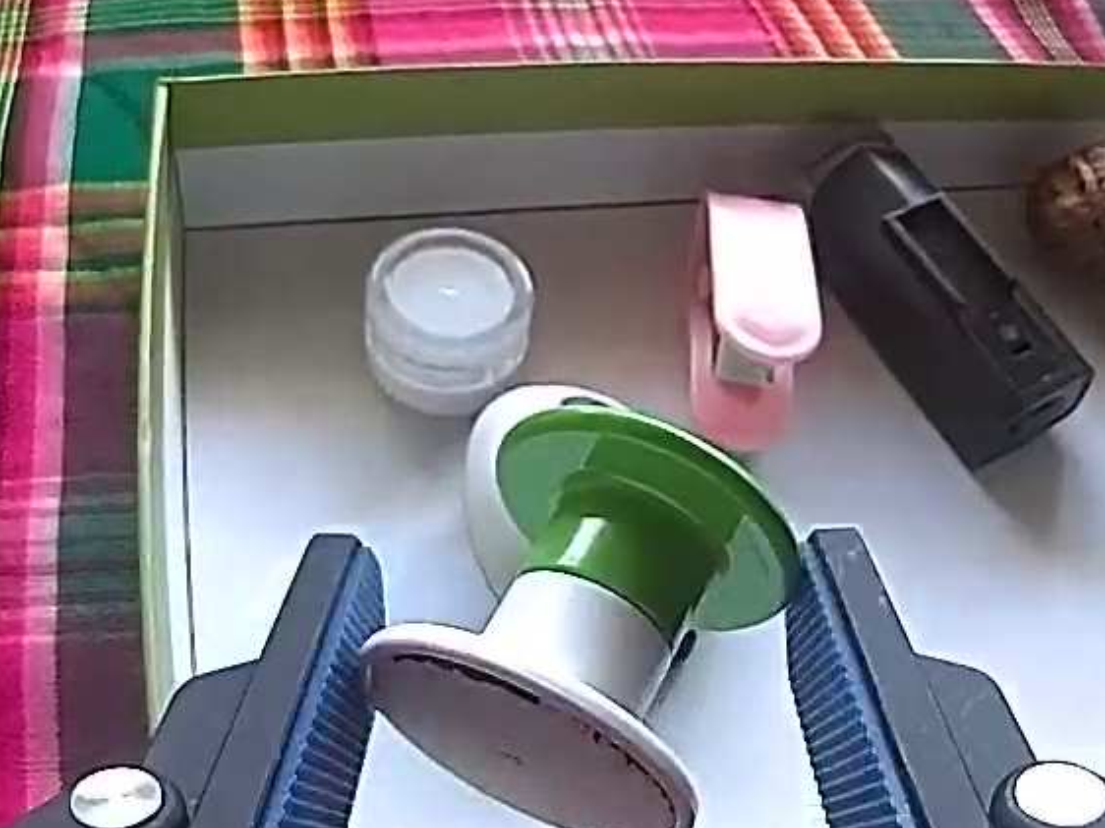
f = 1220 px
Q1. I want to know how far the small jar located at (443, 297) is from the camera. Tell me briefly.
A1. The small jar located at (443, 297) is at a depth of 19.3 centimetres.

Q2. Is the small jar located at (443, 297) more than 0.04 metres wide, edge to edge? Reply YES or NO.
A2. NO.

